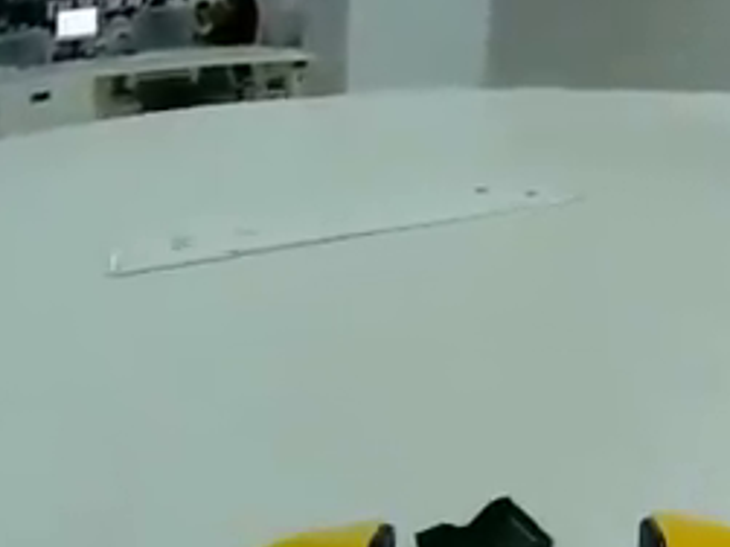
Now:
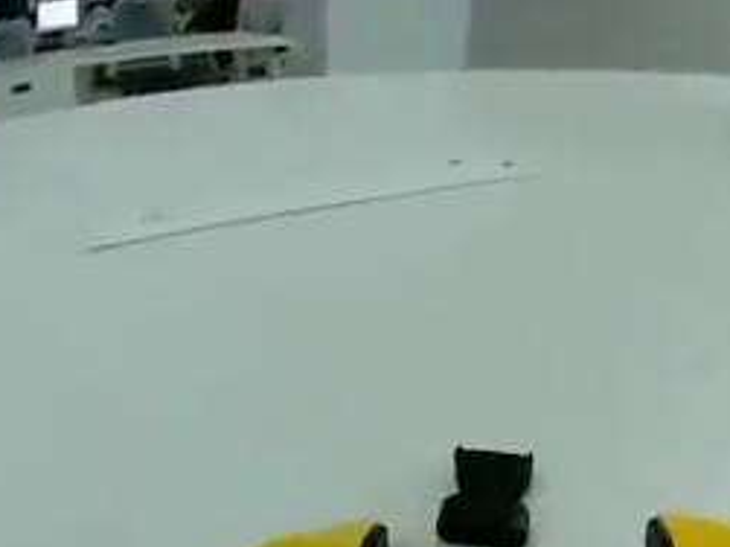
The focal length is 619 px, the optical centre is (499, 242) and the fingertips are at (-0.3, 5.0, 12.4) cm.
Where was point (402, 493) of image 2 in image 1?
[414, 517]
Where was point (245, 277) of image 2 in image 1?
[266, 305]
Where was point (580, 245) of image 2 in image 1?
[597, 277]
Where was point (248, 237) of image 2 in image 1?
[269, 263]
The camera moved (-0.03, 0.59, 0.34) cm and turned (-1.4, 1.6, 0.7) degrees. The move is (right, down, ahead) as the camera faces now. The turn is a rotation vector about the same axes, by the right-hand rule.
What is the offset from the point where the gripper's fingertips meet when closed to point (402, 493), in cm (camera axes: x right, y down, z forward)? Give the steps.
In image 1: (414, 517)
Lens distortion: too large to triangulate
Estimated depth ≈ 13.8 cm
Right of the camera ≈ -2.3 cm
Down from the camera ≈ 6.0 cm
Offset = (right, down, depth) − fingertips = (-2.3, 6.0, 13.8) − (-0.3, 5.0, 12.4) = (-2.0, 1.0, 1.4) cm
Between the fingers? maybe
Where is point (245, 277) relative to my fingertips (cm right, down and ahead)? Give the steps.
In image 1: (266, 305)
Lens distortion: too large to triangulate
Estimated depth ≈ 23.7 cm
Right of the camera ≈ -10.3 cm
Down from the camera ≈ 1.5 cm
Offset = (right, down, depth) − fingertips = (-10.3, 1.5, 23.7) − (-0.3, 5.0, 12.4) = (-10.0, -3.5, 11.3) cm
Between the fingers? no
